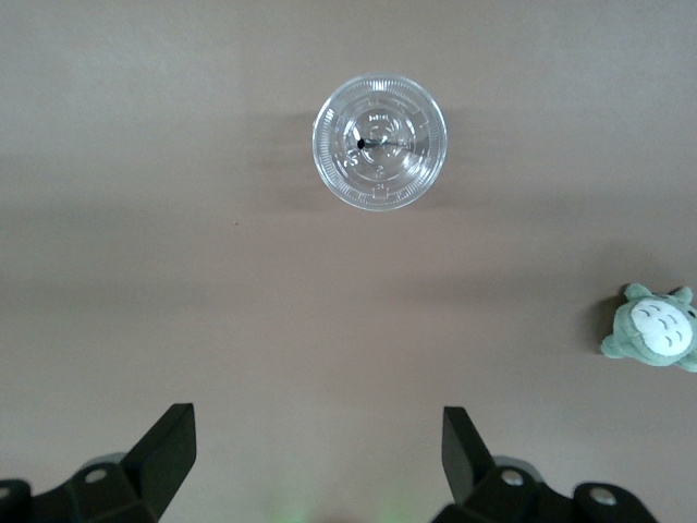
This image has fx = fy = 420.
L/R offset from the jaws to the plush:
338 millimetres right
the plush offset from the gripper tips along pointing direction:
277 millimetres
